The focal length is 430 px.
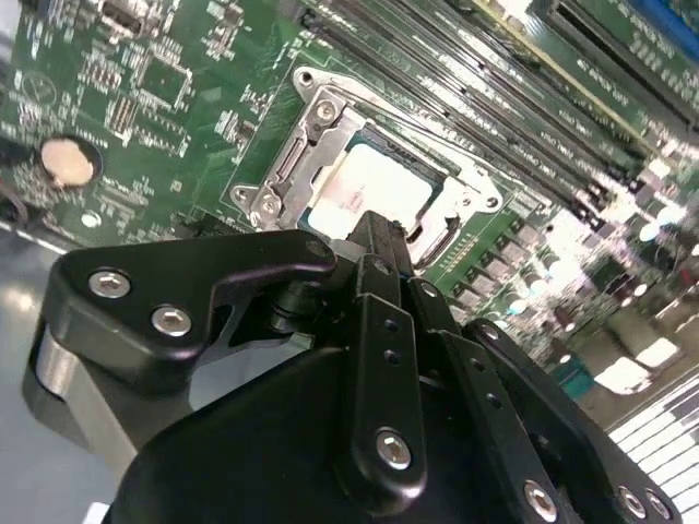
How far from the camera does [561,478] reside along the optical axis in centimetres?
9.1

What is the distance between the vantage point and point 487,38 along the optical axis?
0.514 feet

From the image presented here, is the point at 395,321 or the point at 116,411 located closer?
the point at 116,411

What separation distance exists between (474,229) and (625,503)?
136 millimetres

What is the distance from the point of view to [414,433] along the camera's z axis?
2.65 inches

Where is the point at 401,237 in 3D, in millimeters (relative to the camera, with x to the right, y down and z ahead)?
(19, -8, 155)

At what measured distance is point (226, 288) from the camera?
86 mm

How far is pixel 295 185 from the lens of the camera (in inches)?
7.11

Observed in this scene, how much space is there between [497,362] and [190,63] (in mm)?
149

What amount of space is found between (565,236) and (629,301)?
47 millimetres

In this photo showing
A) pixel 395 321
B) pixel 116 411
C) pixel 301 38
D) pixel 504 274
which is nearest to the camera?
pixel 116 411

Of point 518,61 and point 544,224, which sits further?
point 544,224

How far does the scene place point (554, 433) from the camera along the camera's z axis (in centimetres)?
9.7

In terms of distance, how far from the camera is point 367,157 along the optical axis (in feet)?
0.57

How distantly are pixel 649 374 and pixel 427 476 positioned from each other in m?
0.19

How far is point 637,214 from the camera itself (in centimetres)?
19.5

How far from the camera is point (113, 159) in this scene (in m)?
0.18

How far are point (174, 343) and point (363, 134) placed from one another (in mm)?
128

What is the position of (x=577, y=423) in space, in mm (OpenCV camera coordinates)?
(51, 36, 95)

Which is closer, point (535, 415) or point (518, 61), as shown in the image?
point (535, 415)

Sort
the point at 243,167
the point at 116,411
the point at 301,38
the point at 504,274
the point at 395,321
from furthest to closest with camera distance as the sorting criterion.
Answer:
the point at 504,274, the point at 243,167, the point at 301,38, the point at 395,321, the point at 116,411

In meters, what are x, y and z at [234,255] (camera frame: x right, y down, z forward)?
(-0.024, -0.001, 0.093)

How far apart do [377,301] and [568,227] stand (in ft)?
0.46
